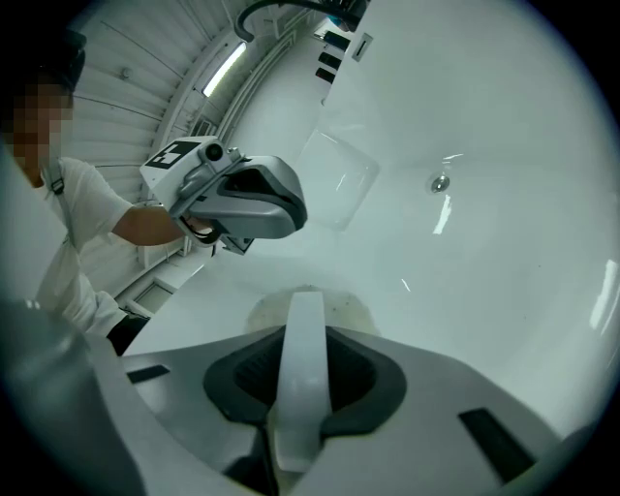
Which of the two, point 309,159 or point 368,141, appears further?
point 309,159

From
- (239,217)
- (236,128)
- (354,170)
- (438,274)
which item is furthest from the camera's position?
(236,128)

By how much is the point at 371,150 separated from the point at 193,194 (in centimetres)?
85.7

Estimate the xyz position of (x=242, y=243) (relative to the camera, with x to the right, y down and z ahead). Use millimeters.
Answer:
(-92, -14, 192)

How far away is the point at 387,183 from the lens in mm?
626

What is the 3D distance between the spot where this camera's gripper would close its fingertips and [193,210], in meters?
0.136

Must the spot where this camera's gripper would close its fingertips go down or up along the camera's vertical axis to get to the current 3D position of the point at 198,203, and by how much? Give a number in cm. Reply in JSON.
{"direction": "up", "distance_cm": 10.0}

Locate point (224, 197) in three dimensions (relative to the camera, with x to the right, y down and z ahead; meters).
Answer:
(-0.072, -0.048, 0.109)

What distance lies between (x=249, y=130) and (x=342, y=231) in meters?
3.371

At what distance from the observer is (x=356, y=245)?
688 mm

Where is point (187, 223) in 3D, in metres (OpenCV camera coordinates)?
(-0.136, -0.034, 0.134)

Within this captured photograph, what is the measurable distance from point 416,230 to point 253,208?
48.8 centimetres

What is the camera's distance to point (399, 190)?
535mm

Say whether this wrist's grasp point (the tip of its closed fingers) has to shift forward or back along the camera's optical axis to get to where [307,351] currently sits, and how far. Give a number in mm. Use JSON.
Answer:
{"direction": "back", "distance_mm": 26}

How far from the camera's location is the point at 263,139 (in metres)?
2.609

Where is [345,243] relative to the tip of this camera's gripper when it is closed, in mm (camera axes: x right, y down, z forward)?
(201, -108, 677)

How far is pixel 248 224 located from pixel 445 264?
417 mm

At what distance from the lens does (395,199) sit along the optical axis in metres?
0.542

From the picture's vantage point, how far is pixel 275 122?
247.4cm

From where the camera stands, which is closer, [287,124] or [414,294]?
[414,294]

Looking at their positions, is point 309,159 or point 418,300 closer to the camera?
point 418,300

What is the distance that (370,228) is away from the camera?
648mm

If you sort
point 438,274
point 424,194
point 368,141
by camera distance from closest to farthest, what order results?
point 438,274 < point 424,194 < point 368,141

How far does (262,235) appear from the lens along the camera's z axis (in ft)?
0.358

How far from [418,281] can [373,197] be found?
52.9 cm

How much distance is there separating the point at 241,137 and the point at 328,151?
9.967 ft

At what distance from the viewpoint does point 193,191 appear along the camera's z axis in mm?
119
